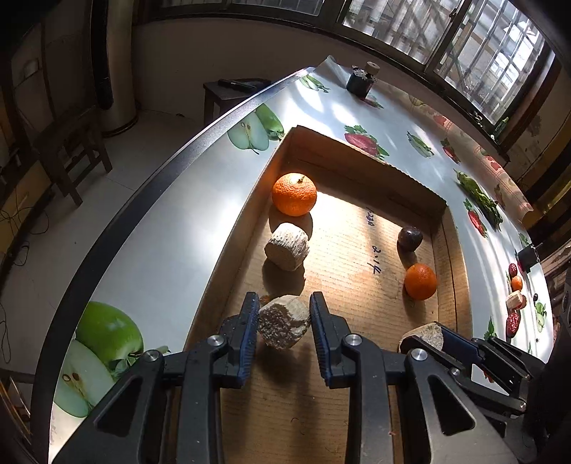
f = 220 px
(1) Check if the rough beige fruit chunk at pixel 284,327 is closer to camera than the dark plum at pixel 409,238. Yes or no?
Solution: yes
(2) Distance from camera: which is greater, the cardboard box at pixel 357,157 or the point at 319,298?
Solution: the cardboard box at pixel 357,157
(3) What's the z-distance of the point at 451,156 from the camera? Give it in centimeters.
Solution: around 43.0 cm
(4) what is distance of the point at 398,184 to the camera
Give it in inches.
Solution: around 8.4 in
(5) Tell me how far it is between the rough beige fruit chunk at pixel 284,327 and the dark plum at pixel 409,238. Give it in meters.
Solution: around 0.149 m
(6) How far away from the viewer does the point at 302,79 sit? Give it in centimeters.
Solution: around 33.8 cm
